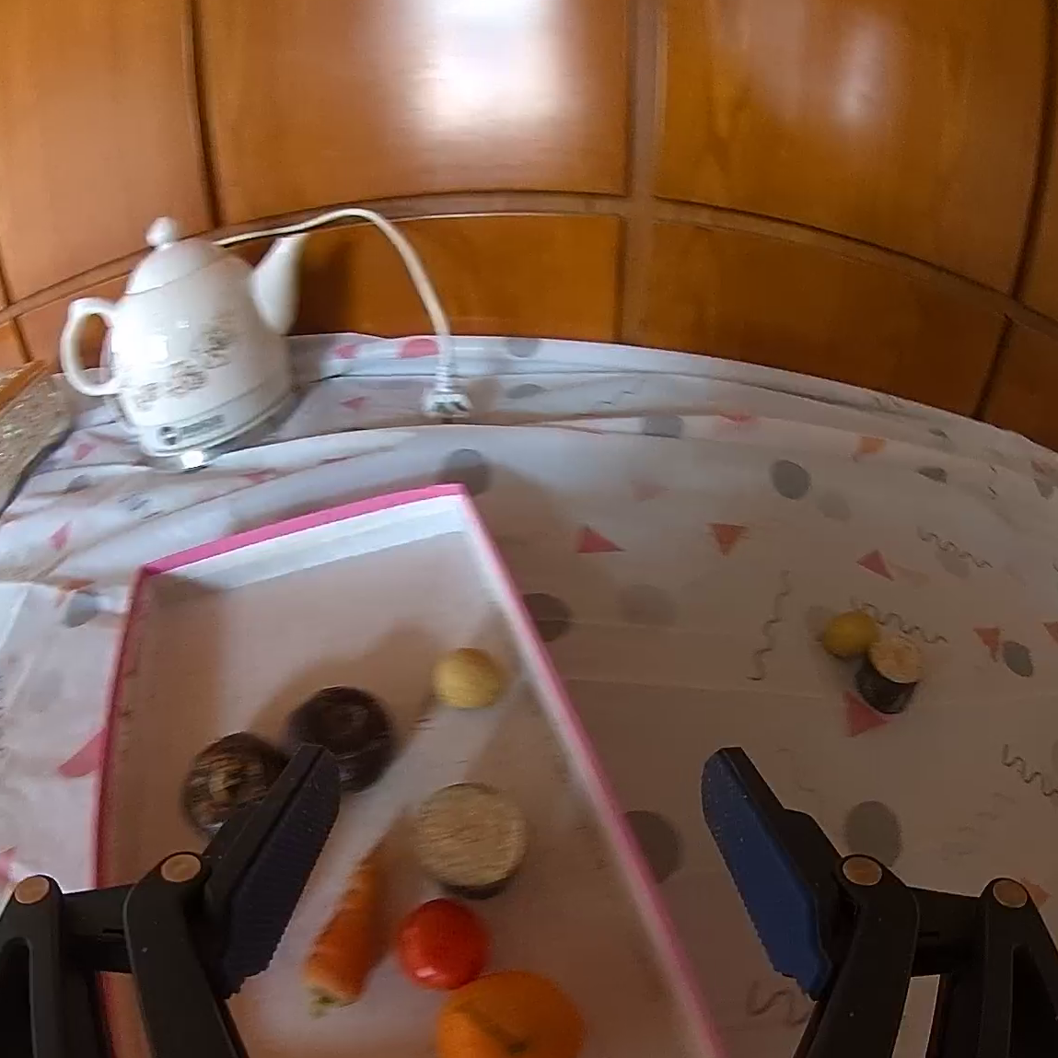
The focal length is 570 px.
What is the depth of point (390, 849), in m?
0.187
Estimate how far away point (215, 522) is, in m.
0.312
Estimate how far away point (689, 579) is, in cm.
29.3
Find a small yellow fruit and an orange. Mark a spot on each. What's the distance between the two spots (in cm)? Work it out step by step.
Small yellow fruit: at (465, 678), depth ≈ 21.9 cm
Orange: at (511, 1035), depth ≈ 11.6 cm
Difference across the image ≈ 8.6 cm
Depth difference = 21.9 − 11.6 = 10.3 cm
Total distance = √(difference across the image² + depth difference²) = √(8.6² + 10.3²) = 13.4 cm
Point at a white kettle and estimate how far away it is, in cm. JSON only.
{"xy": [199, 324], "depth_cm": 32.3}
